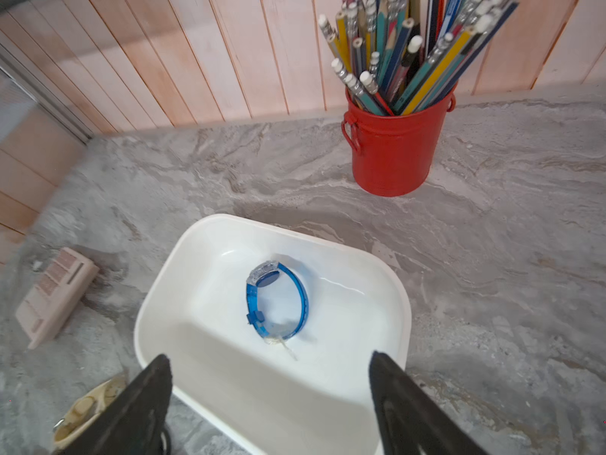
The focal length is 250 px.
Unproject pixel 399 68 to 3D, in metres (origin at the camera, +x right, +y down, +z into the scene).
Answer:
(0.072, -0.112, 0.200)

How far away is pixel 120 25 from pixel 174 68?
0.096 m

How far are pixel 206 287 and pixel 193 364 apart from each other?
0.083 metres

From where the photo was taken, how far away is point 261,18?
360 millimetres

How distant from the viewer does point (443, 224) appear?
30.2cm

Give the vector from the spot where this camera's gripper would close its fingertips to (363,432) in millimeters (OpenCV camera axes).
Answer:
(60, 109, 125)

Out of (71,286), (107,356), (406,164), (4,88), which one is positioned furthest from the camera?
(4,88)

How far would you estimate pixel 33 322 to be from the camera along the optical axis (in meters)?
0.332

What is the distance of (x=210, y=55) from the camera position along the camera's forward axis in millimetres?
410

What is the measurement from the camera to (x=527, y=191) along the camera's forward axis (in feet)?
0.987

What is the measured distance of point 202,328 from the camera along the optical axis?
0.969 ft

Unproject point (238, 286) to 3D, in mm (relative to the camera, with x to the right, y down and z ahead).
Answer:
(-82, 69, 313)

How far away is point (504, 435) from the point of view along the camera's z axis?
21.7cm

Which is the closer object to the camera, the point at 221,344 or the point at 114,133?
the point at 221,344

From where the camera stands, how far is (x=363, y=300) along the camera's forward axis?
0.898 feet

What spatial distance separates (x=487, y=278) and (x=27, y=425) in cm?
56.7

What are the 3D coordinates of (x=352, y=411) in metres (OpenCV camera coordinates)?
(0.042, 0.152, 0.235)

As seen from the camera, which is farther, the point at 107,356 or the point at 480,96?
the point at 480,96

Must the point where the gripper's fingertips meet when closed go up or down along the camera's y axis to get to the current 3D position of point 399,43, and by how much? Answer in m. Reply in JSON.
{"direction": "up", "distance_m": 0.173}

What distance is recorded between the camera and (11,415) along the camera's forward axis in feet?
0.984

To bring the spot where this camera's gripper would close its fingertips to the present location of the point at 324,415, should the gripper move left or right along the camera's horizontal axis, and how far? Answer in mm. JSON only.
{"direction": "right", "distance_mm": 29}

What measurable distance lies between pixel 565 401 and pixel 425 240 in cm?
14.9

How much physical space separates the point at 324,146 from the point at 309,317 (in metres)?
0.238

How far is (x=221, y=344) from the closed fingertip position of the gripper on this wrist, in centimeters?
22.0

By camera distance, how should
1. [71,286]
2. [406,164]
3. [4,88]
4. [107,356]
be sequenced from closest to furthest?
[406,164] < [107,356] < [71,286] < [4,88]

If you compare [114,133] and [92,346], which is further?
[114,133]

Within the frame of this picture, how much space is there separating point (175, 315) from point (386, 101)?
299 millimetres
